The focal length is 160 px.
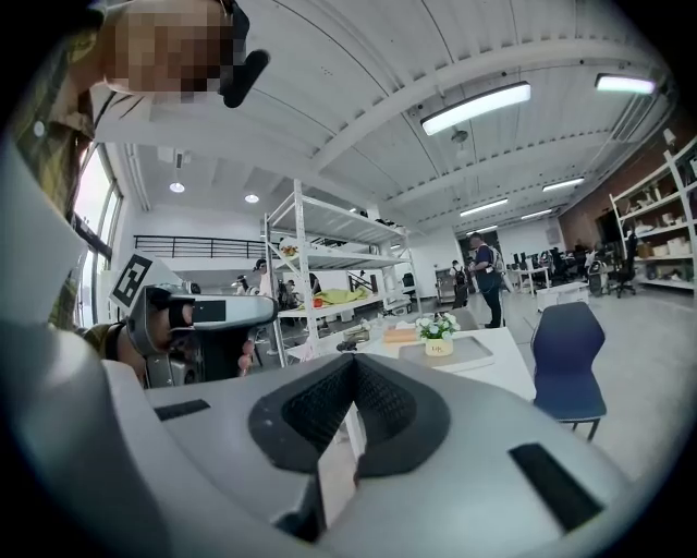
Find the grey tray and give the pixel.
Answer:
(475, 352)

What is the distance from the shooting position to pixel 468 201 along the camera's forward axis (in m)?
3.645

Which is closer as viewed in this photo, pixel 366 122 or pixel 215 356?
pixel 215 356

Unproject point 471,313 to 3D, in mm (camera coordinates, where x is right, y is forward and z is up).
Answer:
(1021, 1212, -341)

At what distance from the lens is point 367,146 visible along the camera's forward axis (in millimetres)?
1876

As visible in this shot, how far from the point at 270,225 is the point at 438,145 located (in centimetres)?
251.1

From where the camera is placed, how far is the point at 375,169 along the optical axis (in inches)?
93.78

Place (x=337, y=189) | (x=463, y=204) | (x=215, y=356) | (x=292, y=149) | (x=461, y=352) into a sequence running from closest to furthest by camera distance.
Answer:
(x=215, y=356) → (x=461, y=352) → (x=292, y=149) → (x=337, y=189) → (x=463, y=204)

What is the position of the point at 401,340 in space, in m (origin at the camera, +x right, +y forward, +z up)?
(0.305, 0.953, -0.414)

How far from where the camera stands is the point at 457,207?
4060 mm

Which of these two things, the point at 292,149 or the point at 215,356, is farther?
the point at 292,149

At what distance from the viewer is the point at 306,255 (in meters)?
1.081

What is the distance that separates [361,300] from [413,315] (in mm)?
1266

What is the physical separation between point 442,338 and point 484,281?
95.99 inches

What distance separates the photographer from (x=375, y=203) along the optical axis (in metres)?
3.056

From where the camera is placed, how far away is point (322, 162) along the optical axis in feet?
6.040

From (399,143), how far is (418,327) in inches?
92.67

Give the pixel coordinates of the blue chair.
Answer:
(565, 352)

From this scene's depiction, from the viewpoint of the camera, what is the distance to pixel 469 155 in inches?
78.98
